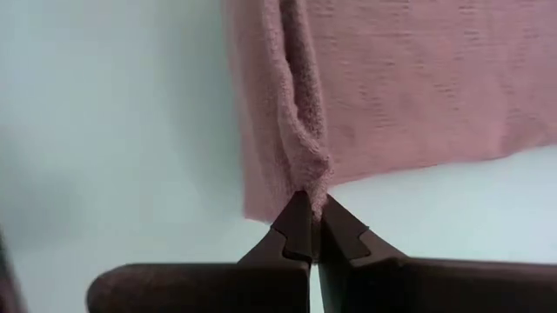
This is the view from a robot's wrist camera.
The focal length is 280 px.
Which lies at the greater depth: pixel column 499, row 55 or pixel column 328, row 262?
pixel column 499, row 55
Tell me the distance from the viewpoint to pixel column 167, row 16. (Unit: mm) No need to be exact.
around 222 mm
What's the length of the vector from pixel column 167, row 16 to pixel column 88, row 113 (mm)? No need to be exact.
around 97 mm
